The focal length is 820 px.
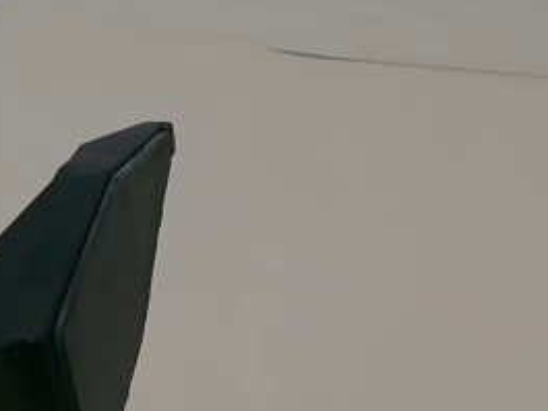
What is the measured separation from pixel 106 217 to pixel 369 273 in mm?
197

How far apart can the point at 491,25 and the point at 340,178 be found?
0.187 metres

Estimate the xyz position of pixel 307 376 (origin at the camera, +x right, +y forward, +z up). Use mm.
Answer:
(10, 246, -50)

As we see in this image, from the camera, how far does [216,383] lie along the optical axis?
0.807 ft

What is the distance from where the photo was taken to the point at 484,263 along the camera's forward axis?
0.287m

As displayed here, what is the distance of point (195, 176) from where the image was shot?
1.117 ft

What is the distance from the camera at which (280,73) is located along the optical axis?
421mm

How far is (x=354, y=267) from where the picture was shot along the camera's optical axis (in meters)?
0.288

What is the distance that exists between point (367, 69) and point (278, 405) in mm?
230

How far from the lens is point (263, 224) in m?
0.311

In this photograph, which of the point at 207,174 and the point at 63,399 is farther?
the point at 207,174

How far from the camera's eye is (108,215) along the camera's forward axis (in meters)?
0.096

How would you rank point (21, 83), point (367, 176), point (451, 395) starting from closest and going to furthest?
1. point (451, 395)
2. point (367, 176)
3. point (21, 83)

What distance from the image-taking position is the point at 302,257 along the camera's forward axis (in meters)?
0.294

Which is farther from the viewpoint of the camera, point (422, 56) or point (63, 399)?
point (422, 56)

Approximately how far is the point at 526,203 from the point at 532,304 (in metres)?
0.060

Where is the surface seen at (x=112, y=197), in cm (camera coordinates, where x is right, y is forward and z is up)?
(-1.9, 9.8, 0.1)

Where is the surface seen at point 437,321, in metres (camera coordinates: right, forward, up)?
(0.053, 0.264, -0.037)

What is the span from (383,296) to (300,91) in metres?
0.157

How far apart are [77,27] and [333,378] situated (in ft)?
1.006

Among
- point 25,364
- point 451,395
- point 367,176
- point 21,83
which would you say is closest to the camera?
point 25,364

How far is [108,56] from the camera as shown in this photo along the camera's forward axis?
0.442m

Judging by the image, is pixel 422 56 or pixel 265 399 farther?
pixel 422 56
